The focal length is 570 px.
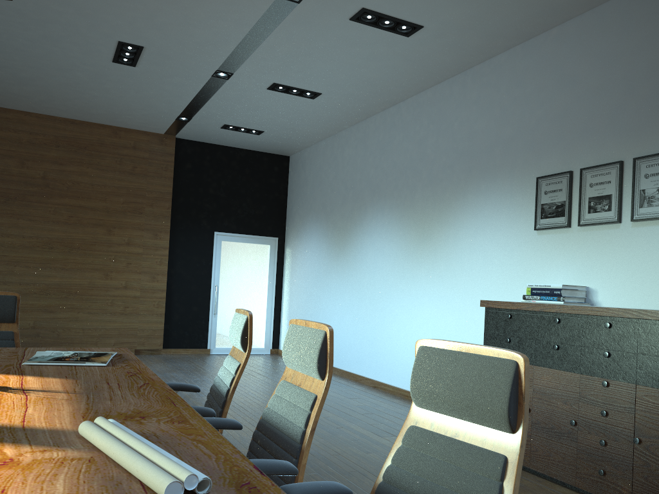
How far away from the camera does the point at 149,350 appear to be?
31.3 feet

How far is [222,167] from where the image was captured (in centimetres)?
1013

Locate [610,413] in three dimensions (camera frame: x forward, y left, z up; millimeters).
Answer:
(3572, -1760, -881)

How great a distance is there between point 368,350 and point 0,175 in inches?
238

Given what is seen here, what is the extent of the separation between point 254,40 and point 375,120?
8.50 ft

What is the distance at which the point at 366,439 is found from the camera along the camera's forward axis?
15.8 ft

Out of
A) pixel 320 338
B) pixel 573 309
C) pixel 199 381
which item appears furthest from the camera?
pixel 199 381

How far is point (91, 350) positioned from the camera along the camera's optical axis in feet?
11.6

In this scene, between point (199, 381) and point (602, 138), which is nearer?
point (602, 138)

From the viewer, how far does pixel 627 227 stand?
14.3ft

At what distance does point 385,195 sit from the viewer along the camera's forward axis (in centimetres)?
754

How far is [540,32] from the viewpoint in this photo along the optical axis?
5233 millimetres

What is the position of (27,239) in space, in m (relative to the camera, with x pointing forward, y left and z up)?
(8.68, 4.60, 0.51)

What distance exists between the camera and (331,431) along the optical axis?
16.6ft

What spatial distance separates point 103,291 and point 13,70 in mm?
3546

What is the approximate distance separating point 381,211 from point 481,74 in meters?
2.26

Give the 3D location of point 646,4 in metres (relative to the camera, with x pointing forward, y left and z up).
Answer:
(4.33, -2.41, 2.04)

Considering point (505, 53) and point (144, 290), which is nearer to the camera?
point (505, 53)

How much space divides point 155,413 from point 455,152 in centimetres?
510

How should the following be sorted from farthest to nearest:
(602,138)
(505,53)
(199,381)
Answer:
(199,381), (505,53), (602,138)

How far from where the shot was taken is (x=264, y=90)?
7.18m

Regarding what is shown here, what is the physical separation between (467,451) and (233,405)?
185 inches

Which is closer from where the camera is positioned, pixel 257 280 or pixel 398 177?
pixel 398 177
